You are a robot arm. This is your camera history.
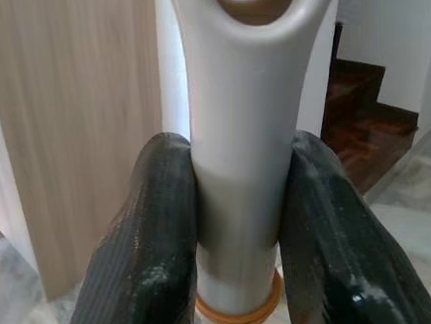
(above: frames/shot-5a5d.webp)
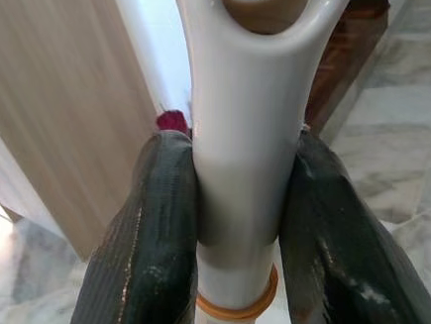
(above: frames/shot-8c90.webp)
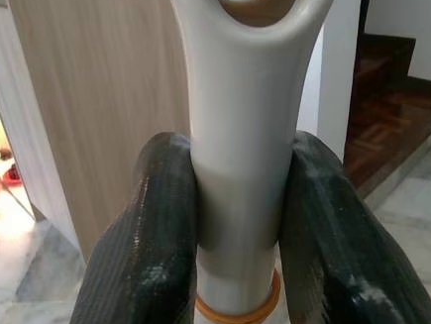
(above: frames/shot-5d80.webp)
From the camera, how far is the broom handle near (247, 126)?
0.069 metres
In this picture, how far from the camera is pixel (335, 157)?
0.084 metres
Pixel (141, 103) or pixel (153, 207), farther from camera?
Pixel (141, 103)
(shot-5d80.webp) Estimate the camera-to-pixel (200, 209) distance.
0.084 metres
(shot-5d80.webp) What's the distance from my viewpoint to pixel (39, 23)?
0.828 metres
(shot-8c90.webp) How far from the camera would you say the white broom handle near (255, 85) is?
0.064 metres
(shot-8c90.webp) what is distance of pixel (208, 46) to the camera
0.062 metres
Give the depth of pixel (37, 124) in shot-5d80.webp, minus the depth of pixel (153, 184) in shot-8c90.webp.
0.870 metres
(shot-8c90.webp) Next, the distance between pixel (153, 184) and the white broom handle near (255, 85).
0.024 metres
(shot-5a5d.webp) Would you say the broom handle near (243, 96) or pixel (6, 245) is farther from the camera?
Pixel (6, 245)
